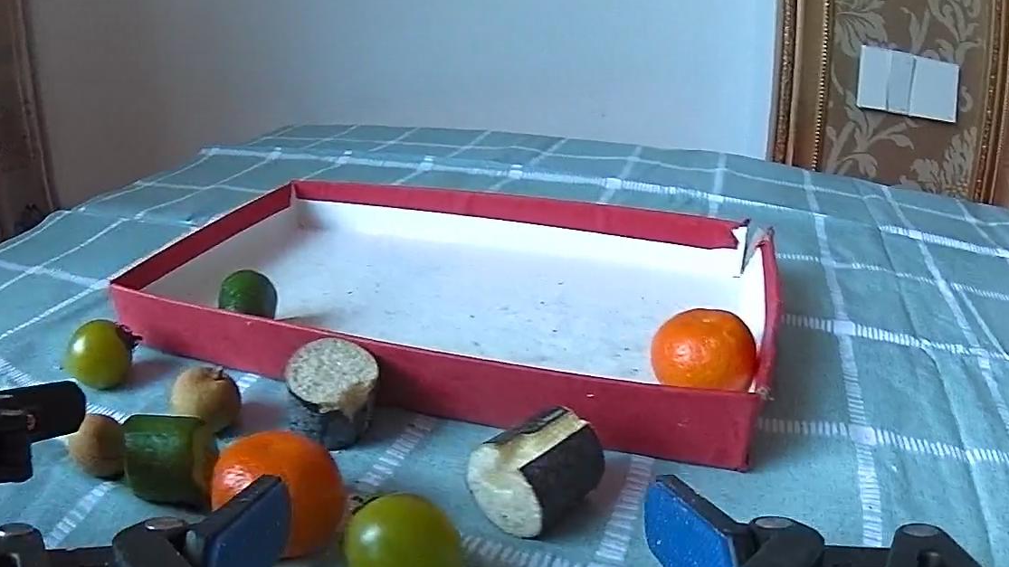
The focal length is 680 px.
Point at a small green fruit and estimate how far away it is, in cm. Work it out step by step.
Location: (247, 293)
Edge pixels: (220, 286), (277, 297)
Size in pixels = sqrt((277 - 220)^2 + (297 - 286)^2) = 58 px
Physical size ≈ 2.9 cm
Distance from the camera = focal length * physical size / size in pixels = 680 * 2.9 / 58 = 34.0 cm
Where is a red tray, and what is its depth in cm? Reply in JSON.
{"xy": [475, 389], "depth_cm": 25.8}
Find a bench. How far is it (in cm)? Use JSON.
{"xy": [972, 373], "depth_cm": 28.6}
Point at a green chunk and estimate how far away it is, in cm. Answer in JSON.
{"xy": [168, 457], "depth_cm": 21.4}
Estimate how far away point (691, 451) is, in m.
0.240
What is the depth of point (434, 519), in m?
0.186
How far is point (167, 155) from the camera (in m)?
1.054
